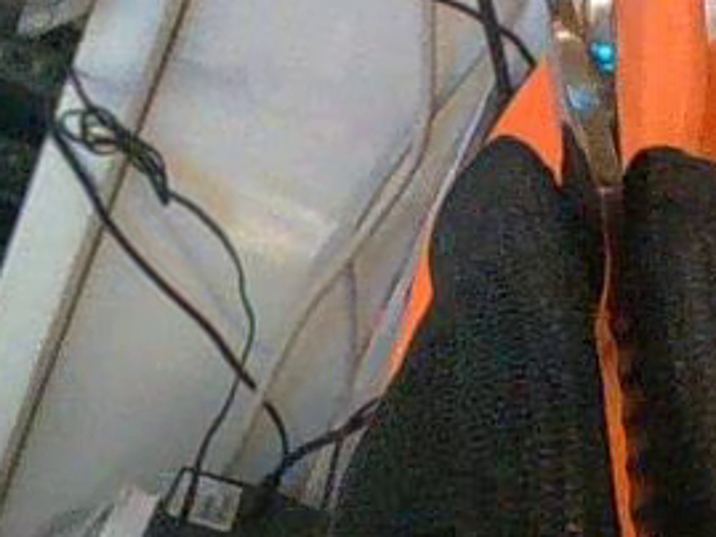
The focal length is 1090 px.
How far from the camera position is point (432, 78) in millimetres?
554

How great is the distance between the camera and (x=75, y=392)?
0.661 m

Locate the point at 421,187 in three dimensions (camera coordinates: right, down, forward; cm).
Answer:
(3.5, -4.4, 57.9)

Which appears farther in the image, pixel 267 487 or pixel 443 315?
pixel 267 487

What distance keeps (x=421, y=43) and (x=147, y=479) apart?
311mm

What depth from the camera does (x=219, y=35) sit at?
56.9cm

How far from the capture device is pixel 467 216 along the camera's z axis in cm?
8.7

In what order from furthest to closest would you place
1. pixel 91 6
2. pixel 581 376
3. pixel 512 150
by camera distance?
pixel 91 6 → pixel 512 150 → pixel 581 376

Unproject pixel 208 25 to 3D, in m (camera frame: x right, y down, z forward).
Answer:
(-0.078, -0.128, 0.568)

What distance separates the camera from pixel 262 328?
631mm

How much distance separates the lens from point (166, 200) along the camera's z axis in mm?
532

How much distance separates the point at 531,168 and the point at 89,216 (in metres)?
0.536

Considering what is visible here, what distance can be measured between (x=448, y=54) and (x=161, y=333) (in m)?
0.232

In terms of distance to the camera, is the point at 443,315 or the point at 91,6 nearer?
the point at 443,315

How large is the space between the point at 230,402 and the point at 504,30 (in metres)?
0.270

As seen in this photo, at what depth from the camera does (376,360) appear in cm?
61.7

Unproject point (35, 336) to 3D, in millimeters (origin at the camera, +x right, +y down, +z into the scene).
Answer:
(-176, 35, 633)

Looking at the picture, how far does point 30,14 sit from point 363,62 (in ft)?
0.537

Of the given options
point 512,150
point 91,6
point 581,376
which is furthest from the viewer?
point 91,6

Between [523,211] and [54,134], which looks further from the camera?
[54,134]

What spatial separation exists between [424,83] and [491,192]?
0.479 meters

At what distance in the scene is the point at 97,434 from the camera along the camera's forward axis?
670mm

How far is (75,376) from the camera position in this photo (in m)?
0.657
